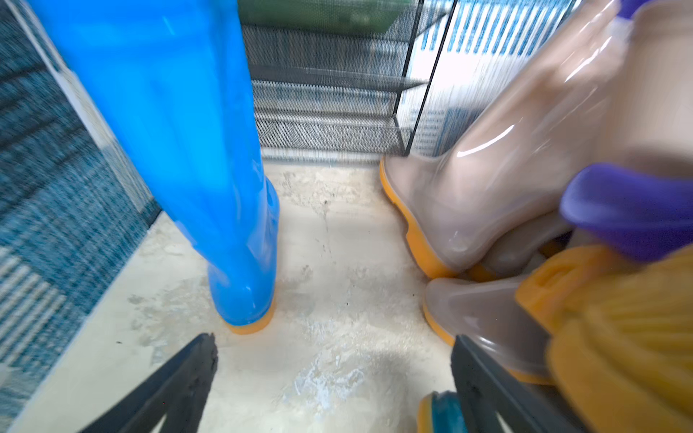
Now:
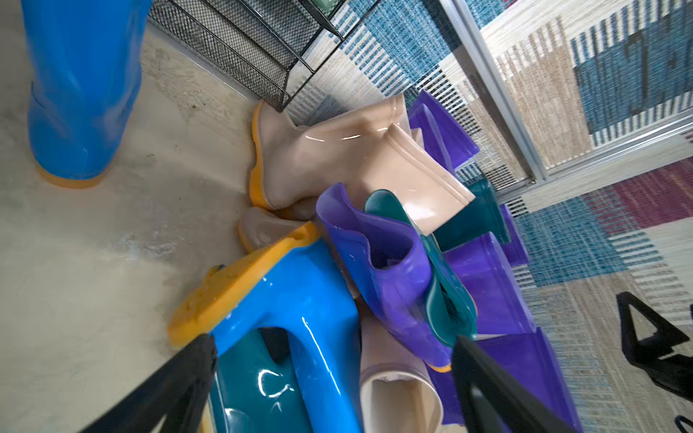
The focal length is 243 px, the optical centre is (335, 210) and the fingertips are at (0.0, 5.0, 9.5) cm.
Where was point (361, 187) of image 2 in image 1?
[637, 153]
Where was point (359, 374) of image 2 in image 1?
out of view
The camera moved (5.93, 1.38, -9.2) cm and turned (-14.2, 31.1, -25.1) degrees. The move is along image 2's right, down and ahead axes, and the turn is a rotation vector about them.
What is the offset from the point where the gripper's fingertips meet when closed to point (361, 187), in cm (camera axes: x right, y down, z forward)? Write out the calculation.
In image 1: (637, 153)
Lens distortion: small
With the camera's turn undone = (637, 153) rotated by (14.2, -31.1, 25.1) degrees = (437, 189)
Disparity in x = 437 - 361 = 76 px
Pixels from centre = 437 - 335 = 102 px
Depth = (focal length · move right - pixels from centre · move ahead) / disparity = (243 · 5.93 - 102 · (-9.2)) / 76 = (1440.99 - (-938.4)) / 76 = 2379.39 / 76 = 31.3 cm
Right of the camera ≈ 3.4 cm
Down from the camera ≈ -2.8 cm
From the fingertips = (right, down, depth) - fingertips = (3.4, -2.8, 31.3) - (0.0, 5.0, 9.5) = (3.4, -7.8, 21.8) cm
If I closed now, would that point be between the fingertips? no
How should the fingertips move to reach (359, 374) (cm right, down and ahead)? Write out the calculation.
In image 1: out of view, so can't triangulate
Depth by eye ≈ 29.8 cm
Right of the camera ≈ 3.0 cm
Down from the camera ≈ 18.9 cm
From the fingertips = (right, down, depth) - fingertips = (3.0, 18.9, 29.8) - (0.0, 5.0, 9.5) = (3.0, 13.9, 20.3) cm
If I closed now, would that point be between the fingertips? no
